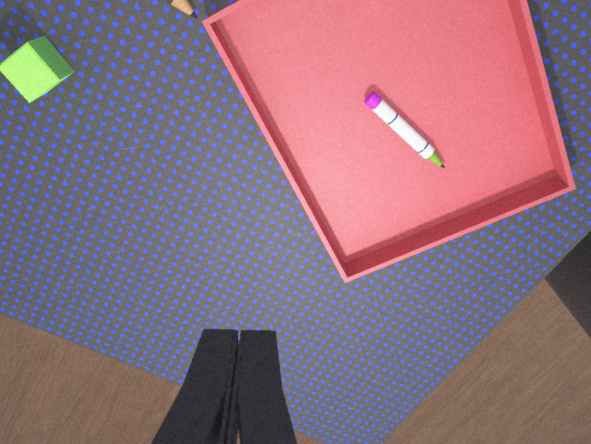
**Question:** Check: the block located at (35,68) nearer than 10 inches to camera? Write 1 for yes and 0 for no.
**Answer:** 0

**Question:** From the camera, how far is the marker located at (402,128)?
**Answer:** It's 15.8 inches away.

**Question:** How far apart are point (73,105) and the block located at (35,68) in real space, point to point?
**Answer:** The distance is about 1.9 inches.

